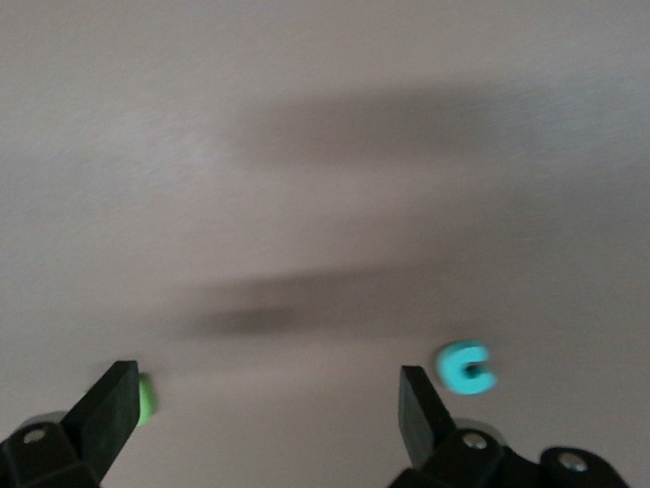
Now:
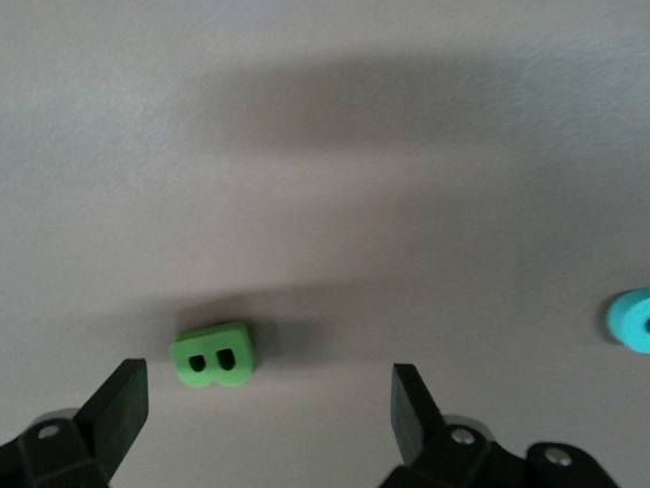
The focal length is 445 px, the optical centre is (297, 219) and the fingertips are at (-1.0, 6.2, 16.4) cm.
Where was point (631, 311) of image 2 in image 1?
[452, 358]
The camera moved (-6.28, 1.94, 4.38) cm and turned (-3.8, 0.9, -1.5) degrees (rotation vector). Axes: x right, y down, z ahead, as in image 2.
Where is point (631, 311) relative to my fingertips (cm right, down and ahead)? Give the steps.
Same point in image 1: (452, 358)
Lens distortion: small
With the camera's turn undone = (452, 358) rotated by (3.8, -0.9, 1.5) degrees = (438, 329)
Parallax in x = 438 - 631 = -193 px
Pixels from centre = 438 - 297 = 141 px
Depth = (focal length × move right - pixels from centre × move ahead) / parallax = (445 × (-6.28) - 141 × 4.38) / (-193) = (-2794.6 - 617.58) / (-193) = -3412.18 / (-193) = 17.7 cm
Right of the camera = (x - centre x) × depth / focal length = (631 - 297) × 17.7 / 445 = 13.3 cm
Down from the camera = (y - centre y) × depth / focal length = (311 - 219) × 17.7 / 445 = 3.7 cm
Offset = (right, down, depth) - fingertips = (13.3, 3.7, 17.7) - (-1.0, 6.2, 16.4) = (14.3, -2.5, 1.3) cm
Between the fingers? no
